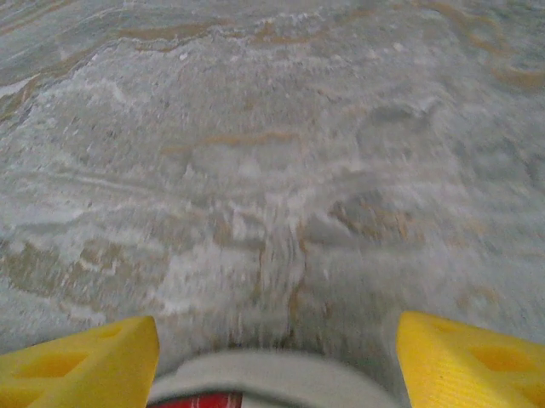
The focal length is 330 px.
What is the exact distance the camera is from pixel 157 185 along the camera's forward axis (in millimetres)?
164

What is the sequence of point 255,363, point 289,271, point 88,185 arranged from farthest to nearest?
point 88,185 → point 289,271 → point 255,363

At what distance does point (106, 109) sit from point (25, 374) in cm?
13.7

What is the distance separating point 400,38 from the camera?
0.457ft

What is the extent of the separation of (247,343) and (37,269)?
122 mm

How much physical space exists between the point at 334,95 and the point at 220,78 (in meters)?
0.05

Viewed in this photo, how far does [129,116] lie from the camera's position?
0.17m

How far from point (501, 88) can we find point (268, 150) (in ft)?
0.32

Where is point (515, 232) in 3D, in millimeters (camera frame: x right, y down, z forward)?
(97, 11, 132)

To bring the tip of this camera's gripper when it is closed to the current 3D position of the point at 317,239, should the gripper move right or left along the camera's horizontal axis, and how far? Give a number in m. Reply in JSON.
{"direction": "right", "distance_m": 0.018}

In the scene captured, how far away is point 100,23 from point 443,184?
0.18 m

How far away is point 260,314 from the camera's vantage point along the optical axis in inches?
6.07

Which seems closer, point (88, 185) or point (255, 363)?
point (255, 363)

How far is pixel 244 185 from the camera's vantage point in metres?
0.15

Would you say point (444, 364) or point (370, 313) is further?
point (370, 313)

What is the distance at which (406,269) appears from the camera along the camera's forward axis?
14.1 centimetres

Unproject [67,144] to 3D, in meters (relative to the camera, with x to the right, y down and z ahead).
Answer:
(-0.109, -0.032, 0.174)

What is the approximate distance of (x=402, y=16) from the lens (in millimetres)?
139

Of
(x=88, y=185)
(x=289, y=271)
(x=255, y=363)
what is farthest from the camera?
(x=88, y=185)

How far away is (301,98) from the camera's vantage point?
0.15 m

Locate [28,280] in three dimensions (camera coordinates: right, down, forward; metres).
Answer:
(-0.135, 0.042, 0.181)

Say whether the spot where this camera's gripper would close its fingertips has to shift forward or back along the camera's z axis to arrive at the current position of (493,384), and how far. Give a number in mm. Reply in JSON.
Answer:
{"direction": "back", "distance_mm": 36}

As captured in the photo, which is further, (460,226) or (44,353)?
(460,226)

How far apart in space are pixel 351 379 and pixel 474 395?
0.07m

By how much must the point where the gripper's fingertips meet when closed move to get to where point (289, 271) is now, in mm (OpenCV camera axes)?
(6, -5, 58)

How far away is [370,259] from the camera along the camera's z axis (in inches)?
5.65

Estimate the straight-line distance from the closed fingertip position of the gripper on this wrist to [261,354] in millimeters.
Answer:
48
